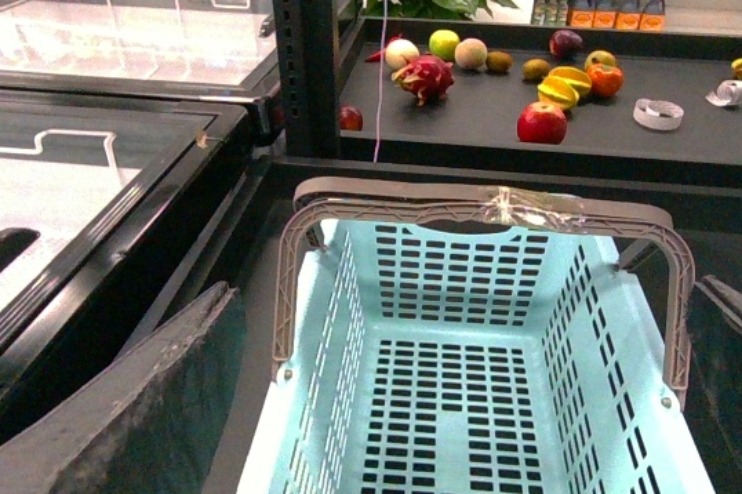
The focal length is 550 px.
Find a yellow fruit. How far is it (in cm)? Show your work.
Position in the image: (577, 77)
Opposite edges: (557, 68), (590, 89)
Size in pixels = sqrt((590 - 557)^2 + (89 - 68)^2) = 39 px
True size: about 9.4 cm
Distance from the camera = focal length * true size / size in pixels = 550 * 9.4 / 39 = 132.6 cm
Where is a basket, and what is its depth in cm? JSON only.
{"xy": [472, 371], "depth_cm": 64.0}
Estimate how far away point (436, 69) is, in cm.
123.2
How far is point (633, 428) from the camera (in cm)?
41.4
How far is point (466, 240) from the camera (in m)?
0.63
